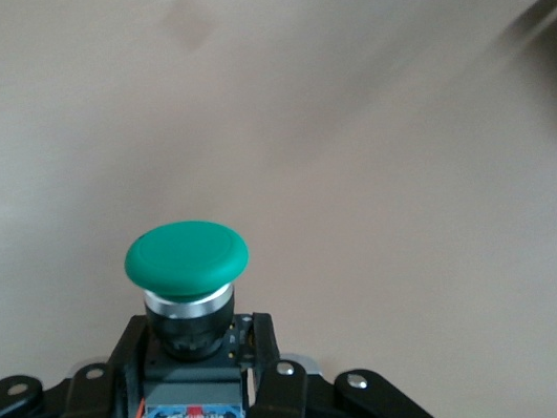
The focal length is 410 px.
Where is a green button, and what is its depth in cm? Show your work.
Pixel: (179, 262)
Opposite edges: (129, 276), (244, 242)
Size in the image = sqrt((244 - 129)^2 + (276 - 242)^2) = 120 px
Physical size ≈ 3.7 cm
Depth = focal length * physical size / size in the image = 410 * 3.7 / 120 = 12.6 cm
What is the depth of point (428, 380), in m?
0.406
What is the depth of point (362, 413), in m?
0.097
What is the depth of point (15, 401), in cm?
10.2
